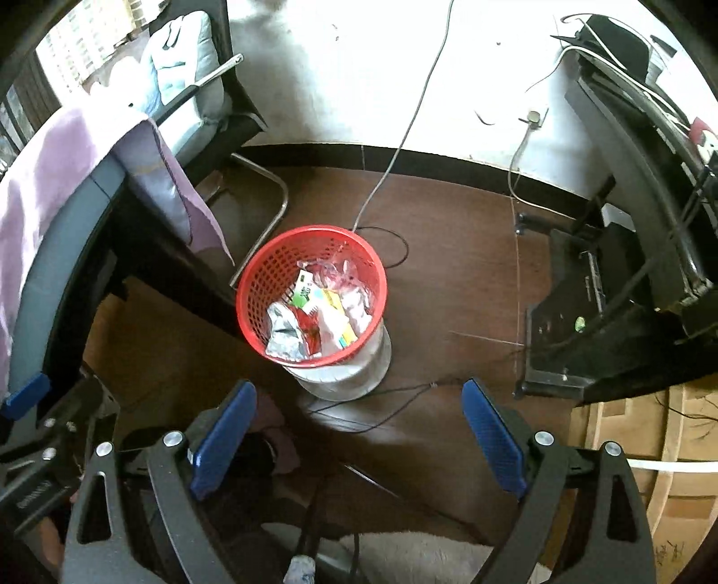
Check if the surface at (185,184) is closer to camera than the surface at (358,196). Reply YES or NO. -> YES.
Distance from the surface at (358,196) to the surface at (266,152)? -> 47.9 cm.
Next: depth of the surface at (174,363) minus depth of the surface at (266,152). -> -21.2 cm.
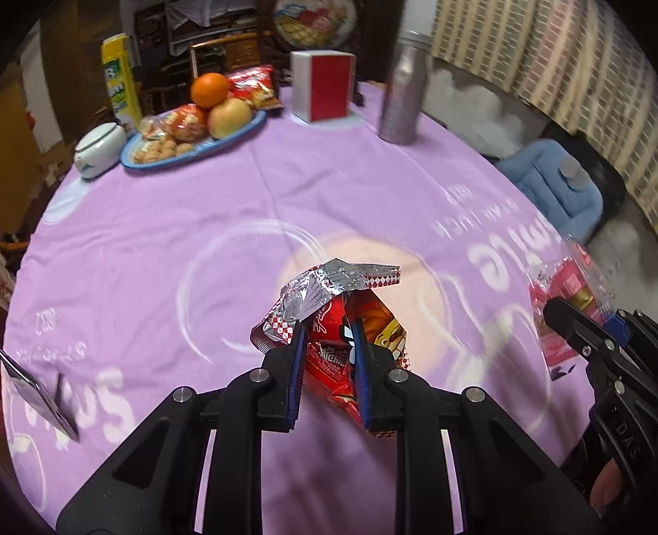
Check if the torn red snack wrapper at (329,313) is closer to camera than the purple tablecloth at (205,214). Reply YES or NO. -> YES.
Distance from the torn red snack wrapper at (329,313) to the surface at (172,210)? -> 28.4 cm.
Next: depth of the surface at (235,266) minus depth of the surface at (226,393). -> 16.9 cm.
